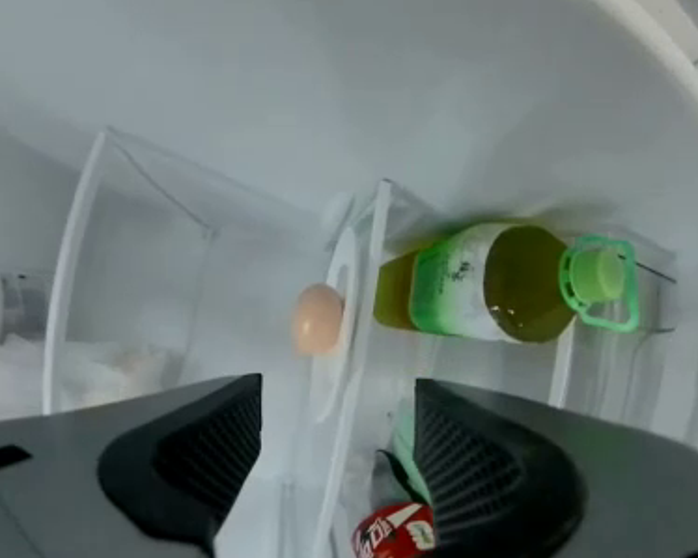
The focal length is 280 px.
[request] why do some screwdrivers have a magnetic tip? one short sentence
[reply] The magnet holds steel screws on the tip so they don't drop while you start them.
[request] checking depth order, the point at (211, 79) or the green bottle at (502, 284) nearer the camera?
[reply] the point at (211, 79)
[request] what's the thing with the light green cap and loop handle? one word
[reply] bottle
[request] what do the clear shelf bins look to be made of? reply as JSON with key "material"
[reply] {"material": "plastic"}
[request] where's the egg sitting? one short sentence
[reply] The egg is in a white holder inside the fridge.
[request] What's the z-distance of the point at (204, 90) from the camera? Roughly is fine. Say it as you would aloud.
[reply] eleven centimetres
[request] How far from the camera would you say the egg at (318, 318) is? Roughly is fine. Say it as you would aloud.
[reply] twenty-one centimetres
